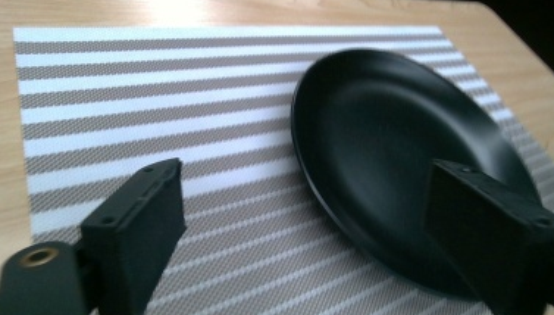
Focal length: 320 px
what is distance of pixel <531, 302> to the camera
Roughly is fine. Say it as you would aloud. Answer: seven centimetres
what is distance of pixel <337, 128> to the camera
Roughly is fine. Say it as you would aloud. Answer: twenty-five centimetres
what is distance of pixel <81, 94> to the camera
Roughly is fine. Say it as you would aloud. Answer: twenty centimetres
